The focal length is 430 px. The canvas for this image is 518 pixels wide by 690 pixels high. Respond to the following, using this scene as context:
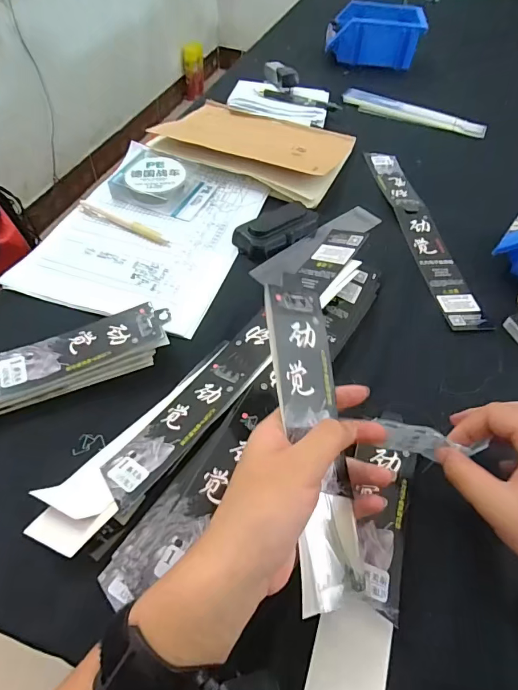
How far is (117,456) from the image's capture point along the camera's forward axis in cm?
32.6

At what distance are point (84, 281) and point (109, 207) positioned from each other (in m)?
0.13

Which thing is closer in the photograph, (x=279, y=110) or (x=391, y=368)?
(x=391, y=368)

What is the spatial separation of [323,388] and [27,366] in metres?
0.25

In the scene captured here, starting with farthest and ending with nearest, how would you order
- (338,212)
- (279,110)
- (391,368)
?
(279,110) > (338,212) > (391,368)

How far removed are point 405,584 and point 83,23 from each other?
1.82 metres

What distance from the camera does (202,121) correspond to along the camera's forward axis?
0.63 m

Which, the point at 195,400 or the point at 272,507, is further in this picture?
the point at 195,400

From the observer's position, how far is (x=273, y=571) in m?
0.23

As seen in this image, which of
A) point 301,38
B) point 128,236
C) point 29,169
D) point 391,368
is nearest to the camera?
point 391,368

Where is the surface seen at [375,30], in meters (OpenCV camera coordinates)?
(0.215, -0.584, 0.795)

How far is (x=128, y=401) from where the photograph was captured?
370mm

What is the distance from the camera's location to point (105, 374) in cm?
37.5

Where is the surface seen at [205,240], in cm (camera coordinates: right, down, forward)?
(-6.3, -12.2, 50.4)

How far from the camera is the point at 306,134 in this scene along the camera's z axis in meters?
0.64

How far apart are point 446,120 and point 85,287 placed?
0.64 meters

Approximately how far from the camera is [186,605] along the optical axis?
0.695 feet

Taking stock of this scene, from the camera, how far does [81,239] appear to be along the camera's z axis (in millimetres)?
488

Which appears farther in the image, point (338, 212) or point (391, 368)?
point (338, 212)

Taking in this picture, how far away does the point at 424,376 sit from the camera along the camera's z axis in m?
0.41

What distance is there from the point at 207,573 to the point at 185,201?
1.473ft

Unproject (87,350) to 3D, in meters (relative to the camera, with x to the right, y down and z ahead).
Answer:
(-0.148, 0.005, 0.370)

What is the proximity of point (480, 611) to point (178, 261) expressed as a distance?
1.344 feet
